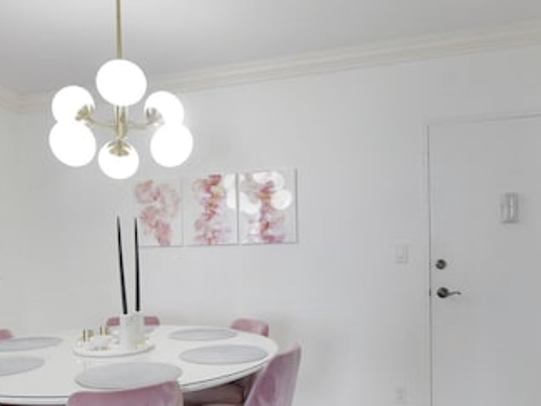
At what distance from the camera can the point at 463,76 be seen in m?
3.10

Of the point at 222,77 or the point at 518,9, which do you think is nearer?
the point at 518,9

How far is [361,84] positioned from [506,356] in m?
1.90

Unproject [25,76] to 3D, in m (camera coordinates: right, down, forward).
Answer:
(-1.76, -0.90, 3.45)

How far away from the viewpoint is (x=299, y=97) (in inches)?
131

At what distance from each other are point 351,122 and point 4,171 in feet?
8.74

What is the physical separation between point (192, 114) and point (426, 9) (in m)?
1.64

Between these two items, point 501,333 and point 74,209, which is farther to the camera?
point 74,209

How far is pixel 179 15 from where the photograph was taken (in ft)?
8.84

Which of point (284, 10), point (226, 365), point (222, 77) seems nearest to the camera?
point (226, 365)

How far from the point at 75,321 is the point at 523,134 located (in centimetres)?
336

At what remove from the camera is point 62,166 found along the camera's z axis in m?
3.76

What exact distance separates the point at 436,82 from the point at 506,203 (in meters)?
0.85

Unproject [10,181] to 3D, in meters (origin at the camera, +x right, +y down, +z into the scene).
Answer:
(-2.08, -0.16, 3.74)

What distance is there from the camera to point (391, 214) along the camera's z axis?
10.2 ft

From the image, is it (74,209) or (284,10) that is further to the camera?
(74,209)

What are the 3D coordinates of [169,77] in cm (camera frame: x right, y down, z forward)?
(-74, -89, 352)

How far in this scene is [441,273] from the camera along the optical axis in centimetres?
299

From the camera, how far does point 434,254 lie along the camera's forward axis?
3.01m

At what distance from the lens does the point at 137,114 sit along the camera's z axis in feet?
11.9

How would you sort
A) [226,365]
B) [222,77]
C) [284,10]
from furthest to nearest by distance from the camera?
[222,77] > [284,10] > [226,365]

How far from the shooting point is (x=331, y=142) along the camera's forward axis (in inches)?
128

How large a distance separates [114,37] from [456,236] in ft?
7.80
